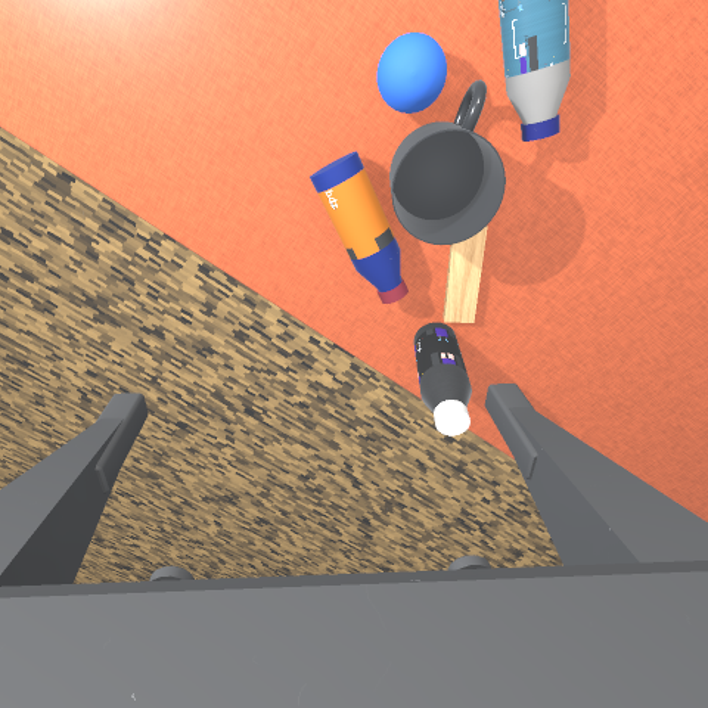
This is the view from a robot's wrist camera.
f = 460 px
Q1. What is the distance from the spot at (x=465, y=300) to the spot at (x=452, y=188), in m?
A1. 0.12 m

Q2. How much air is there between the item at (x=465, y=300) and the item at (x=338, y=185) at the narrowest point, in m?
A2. 0.04 m

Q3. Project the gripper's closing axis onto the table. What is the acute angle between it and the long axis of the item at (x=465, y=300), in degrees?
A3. 88°

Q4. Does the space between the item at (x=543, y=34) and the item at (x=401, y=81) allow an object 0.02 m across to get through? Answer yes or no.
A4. yes

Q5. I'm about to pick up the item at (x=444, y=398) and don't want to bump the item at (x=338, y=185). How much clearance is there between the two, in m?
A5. 0.06 m

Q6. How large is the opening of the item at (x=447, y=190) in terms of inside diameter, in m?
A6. 0.09 m

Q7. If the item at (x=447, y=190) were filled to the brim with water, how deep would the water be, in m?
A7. 0.08 m

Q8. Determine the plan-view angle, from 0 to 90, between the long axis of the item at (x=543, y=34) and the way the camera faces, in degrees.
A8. 19°

